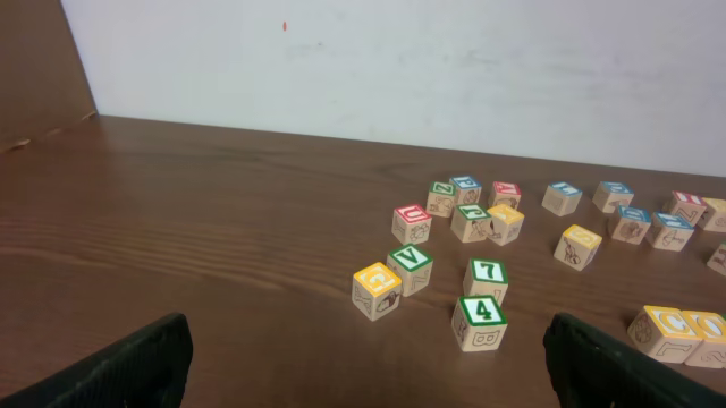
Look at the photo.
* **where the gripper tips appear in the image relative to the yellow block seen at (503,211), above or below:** Below.
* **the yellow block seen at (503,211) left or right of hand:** Right.
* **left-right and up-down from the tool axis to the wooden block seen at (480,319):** 3.4 inches right, 4.9 inches down.
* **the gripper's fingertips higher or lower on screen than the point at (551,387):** Higher.
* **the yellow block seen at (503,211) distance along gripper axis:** 11.3 inches.
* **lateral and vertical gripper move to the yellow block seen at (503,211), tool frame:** 5.9 inches right, 4.4 inches down.
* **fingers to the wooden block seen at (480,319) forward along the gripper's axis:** 5.4 inches.
